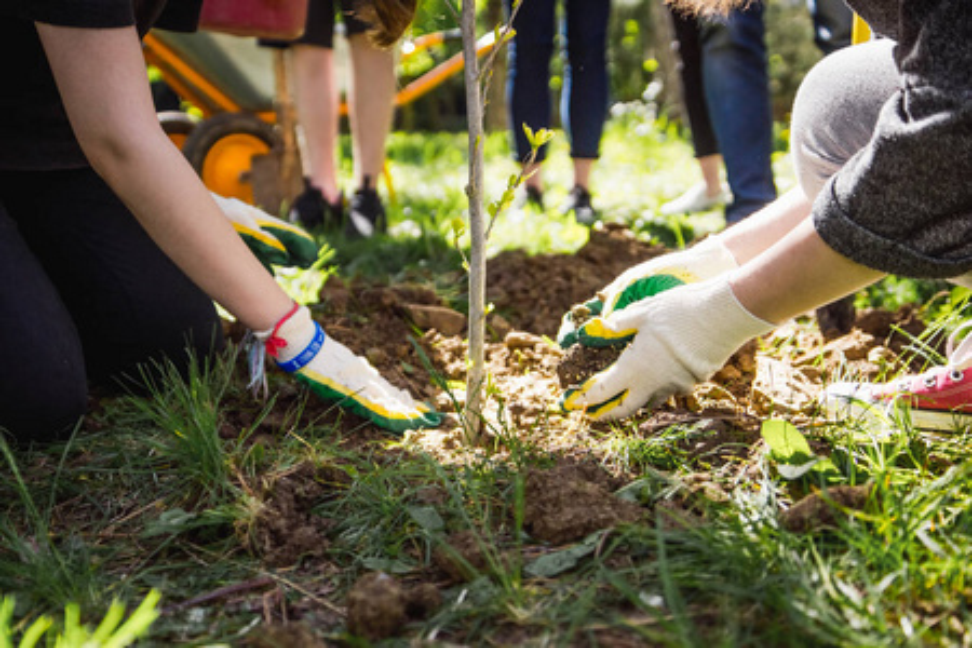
From the viewpoint of this photo, the shoe at (694, 201) is 316 centimetres away.
